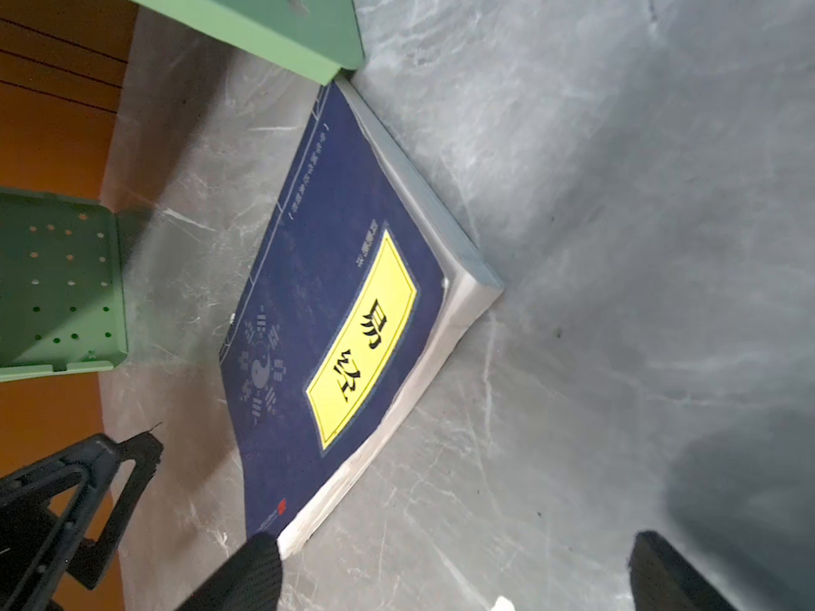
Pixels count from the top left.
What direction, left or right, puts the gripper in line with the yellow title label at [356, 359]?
My answer: left.
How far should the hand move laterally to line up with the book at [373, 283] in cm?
Roughly 2.9cm to the left for the book at [373, 283].
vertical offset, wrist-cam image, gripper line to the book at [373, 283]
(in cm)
Jog 2.3cm up.
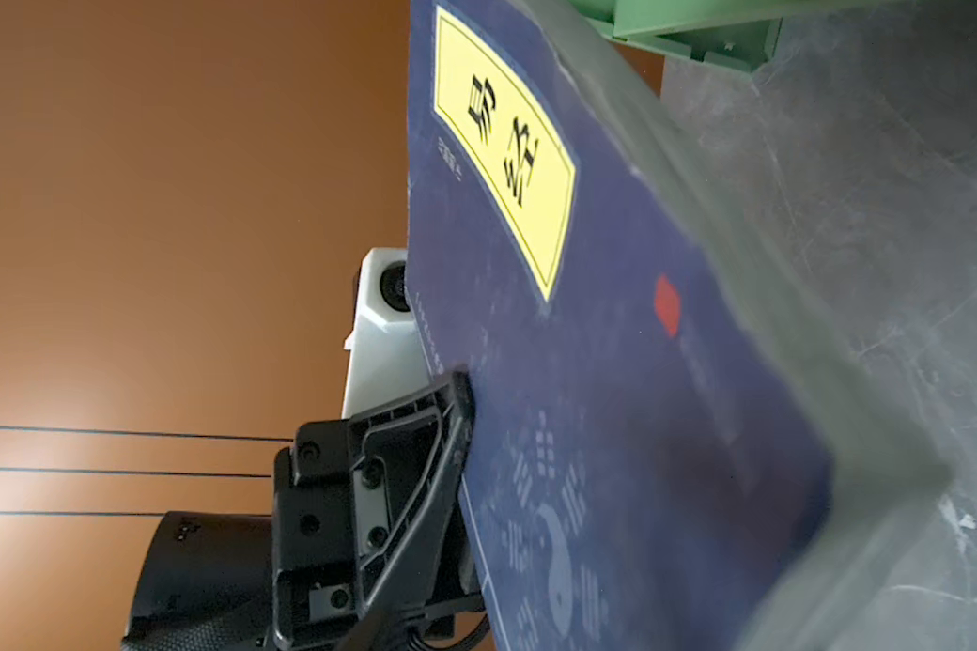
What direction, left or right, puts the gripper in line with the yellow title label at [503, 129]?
My answer: left.
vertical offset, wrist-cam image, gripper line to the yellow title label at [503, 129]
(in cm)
Jog 5.3cm up.
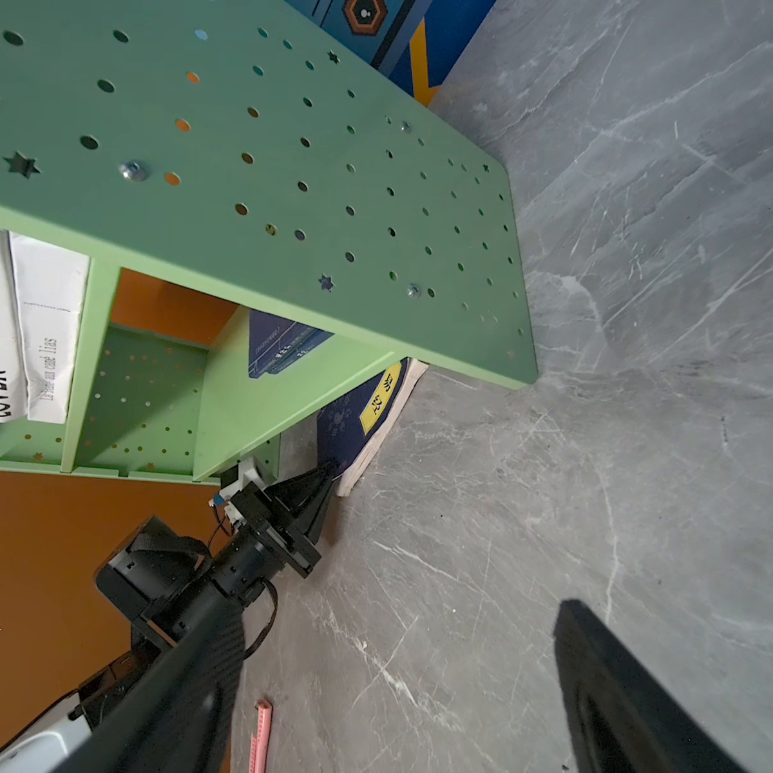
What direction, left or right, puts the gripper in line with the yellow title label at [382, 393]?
My answer: left.
